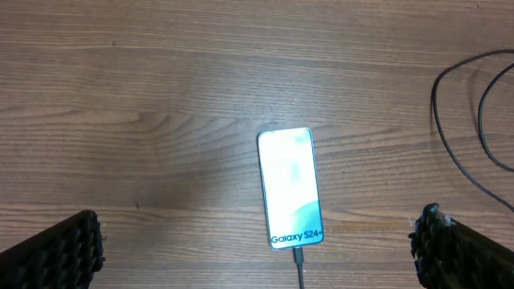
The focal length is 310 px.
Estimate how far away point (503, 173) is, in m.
0.471
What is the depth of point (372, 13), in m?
0.466
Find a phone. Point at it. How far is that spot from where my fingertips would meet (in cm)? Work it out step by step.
Where the fingertips would meet: pixel (245, 228), depth ≈ 9.5 cm
Phone: pixel (287, 148), depth ≈ 42.1 cm
Forward = object depth - fingertip depth = 42.1 - 9.5 = 32.6 cm
Right of the fingertips ≈ 5.3 cm
Down from the fingertips ≈ 0.6 cm
Straight-line distance = √(forward² + right² + down²) = √(32.6² + 5.3² + 0.6²) = 33.0 cm
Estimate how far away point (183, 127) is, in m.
0.414
